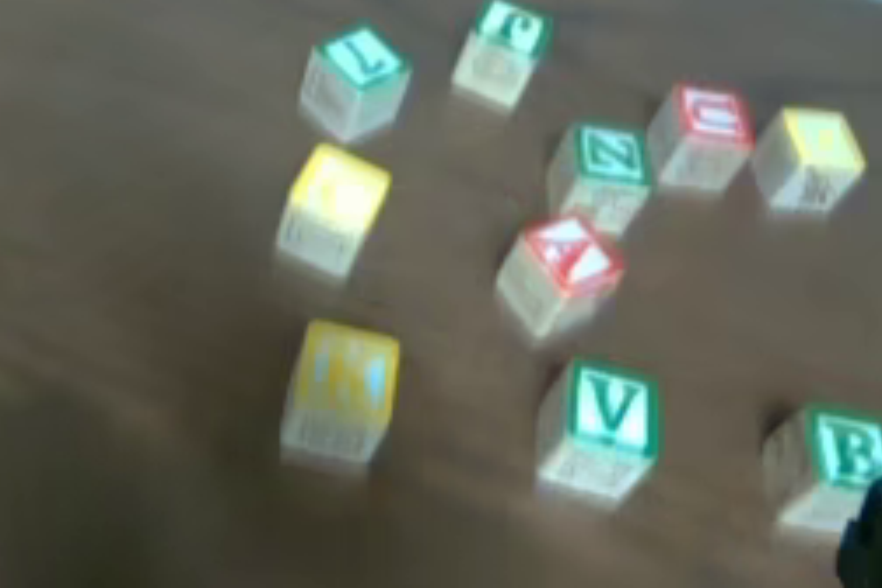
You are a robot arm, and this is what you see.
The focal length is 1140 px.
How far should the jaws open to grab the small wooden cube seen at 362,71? The small wooden cube seen at 362,71: about 1.7 inches.
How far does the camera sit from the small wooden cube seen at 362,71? Close to 17.3 inches.
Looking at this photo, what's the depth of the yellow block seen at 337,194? The yellow block seen at 337,194 sits about 15.8 inches away.
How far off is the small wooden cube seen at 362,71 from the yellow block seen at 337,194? Somewhere around 2.4 inches.
